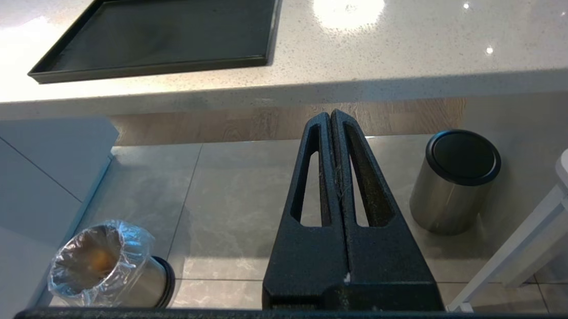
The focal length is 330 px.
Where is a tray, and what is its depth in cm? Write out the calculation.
Position in the image: (194, 27)
Edge pixels: (54, 44), (275, 19)
Apparent size = sqrt((275 - 54)^2 + (44 - 19)^2) = 222 px
Real size ≈ 36.4 cm
Depth = focal length * real size / apparent size = 330 * 36.4 / 222 = 54.1 cm
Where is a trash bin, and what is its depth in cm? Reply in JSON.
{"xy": [461, 164], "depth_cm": 92.5}
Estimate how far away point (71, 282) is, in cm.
88.0
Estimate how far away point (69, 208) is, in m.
1.16
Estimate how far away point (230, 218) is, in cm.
121.7
